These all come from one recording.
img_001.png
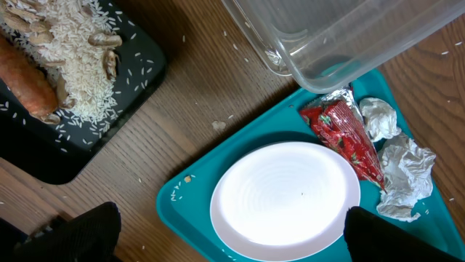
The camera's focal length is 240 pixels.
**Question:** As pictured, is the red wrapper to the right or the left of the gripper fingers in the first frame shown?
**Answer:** Right

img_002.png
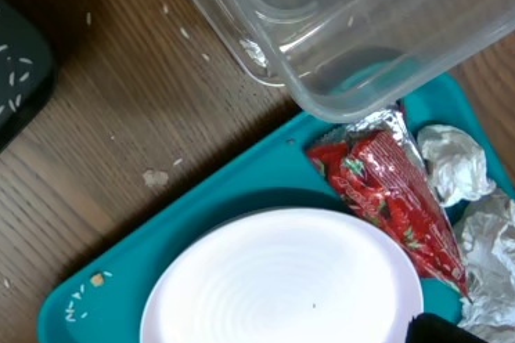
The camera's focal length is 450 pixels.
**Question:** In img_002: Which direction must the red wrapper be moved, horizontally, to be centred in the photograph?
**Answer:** Left

